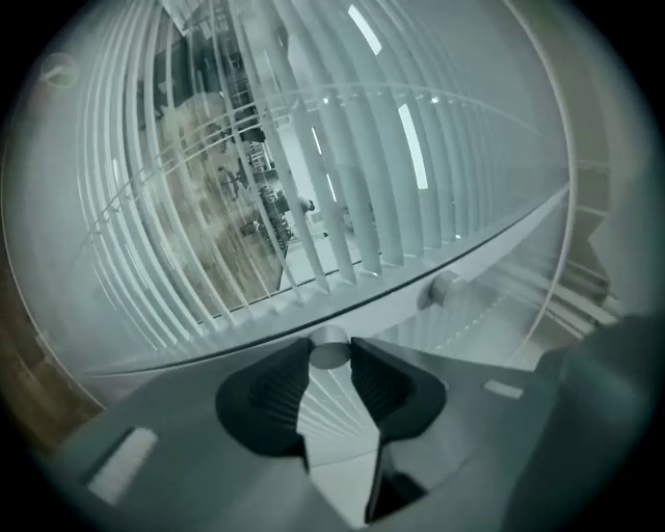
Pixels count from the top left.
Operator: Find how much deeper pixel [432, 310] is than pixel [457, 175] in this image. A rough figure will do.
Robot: Roughly 49 mm.
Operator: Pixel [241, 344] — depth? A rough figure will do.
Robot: Close to 102 mm.
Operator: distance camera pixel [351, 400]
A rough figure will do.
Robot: Its depth is about 200 mm.
